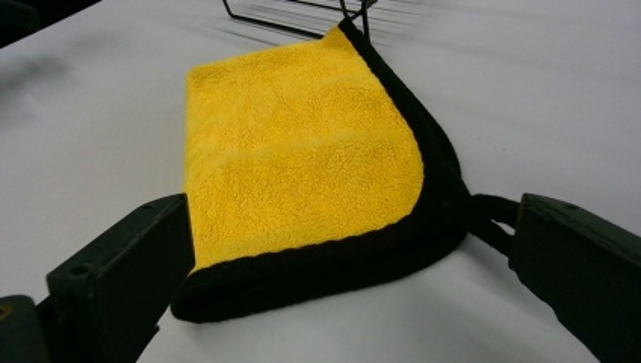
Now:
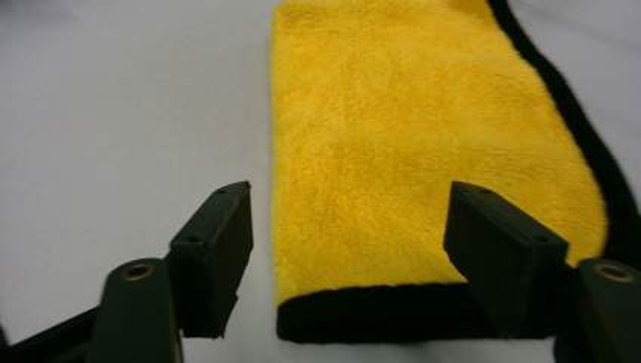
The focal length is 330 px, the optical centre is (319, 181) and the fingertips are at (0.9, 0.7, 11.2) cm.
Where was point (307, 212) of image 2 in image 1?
[201, 220]
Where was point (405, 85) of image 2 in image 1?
[286, 111]
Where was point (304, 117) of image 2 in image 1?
[205, 150]
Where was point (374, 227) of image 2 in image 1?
[253, 220]
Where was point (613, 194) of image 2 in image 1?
[428, 156]
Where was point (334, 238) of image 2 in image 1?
[221, 234]
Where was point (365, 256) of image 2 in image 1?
[240, 241]
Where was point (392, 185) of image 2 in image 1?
[267, 185]
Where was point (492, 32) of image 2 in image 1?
[354, 58]
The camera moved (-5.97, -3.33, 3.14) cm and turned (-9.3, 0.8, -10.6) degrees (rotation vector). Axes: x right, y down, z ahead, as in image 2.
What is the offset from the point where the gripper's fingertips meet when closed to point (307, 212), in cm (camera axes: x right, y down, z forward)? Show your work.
Same point in image 1: (201, 220)
Lens distortion: small
Corrected for the turn = (201, 220) rotated by (9.3, -0.8, 10.6) degrees = (196, 144)
Shift in x = 196 - 307 = -111 px
Pixels from centre = 196 - 319 = -123 px
Depth = (focal length · move right - pixels from centre · move ahead) / shift = (330 · (-5.97) - (-123) · 3.14) / (-111) = (-1970.1 - (-386.22)) / (-111) = -1583.88 / (-111) = 14.3 cm
Right of the camera = (x - centre x) · depth / focal length = (307 - 319) · 14.3 / 330 = -0.5 cm
Down from the camera = (y - centre y) · depth / focal length = (212 - 181) · 14.3 / 330 = 1.3 cm
From the fingertips = (right, down, depth) - fingertips = (-0.5, 1.3, 14.3) - (0.9, 0.7, 11.2) = (-1.4, 0.6, 3.1) cm
Would the fingertips close on that exact spot? no
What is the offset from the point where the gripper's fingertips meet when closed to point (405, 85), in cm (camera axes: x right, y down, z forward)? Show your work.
Same point in image 1: (286, 111)
Lens distortion: small
Corrected for the turn = (286, 111) rotated by (9.3, -0.8, 10.6) degrees = (299, 47)
Shift in x = 299 - 405 = -106 px
Pixels from centre = 299 - 319 = -20 px
Depth = (focal length · move right - pixels from centre · move ahead) / shift = (330 · (-5.97) - (-20) · 3.14) / (-106) = (-1970.1 - (-62.8)) / (-106) = -1907.3 / (-106) = 18.0 cm
Right of the camera = (x - centre x) · depth / focal length = (405 - 319) · 18.0 / 330 = 4.7 cm
Down from the camera = (y - centre y) · depth / focal length = (85 - 181) · 18.0 / 330 = -5.2 cm
From the fingertips = (right, down, depth) - fingertips = (4.7, -5.2, 18.0) - (0.9, 0.7, 11.2) = (3.8, -5.9, 6.8) cm
Would the fingertips close on that exact spot? no
